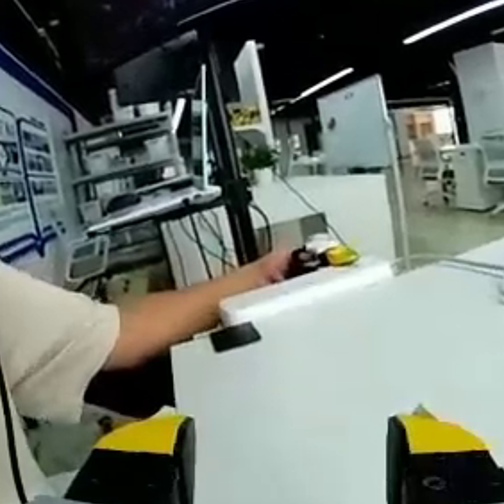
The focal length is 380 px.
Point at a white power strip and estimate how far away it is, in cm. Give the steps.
Pixel: (324, 283)
Endpoints: (220, 316), (391, 262)
Span in the image = √((391 - 220)² + (316 - 262)²) = 179 px
Physical span ≈ 23.5 cm
Distance from the camera = focal length × physical span / span in the image = 380 × 23.5 / 179 = 49.9 cm
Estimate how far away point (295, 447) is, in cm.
21.9
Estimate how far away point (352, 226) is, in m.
2.036
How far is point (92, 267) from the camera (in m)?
2.340
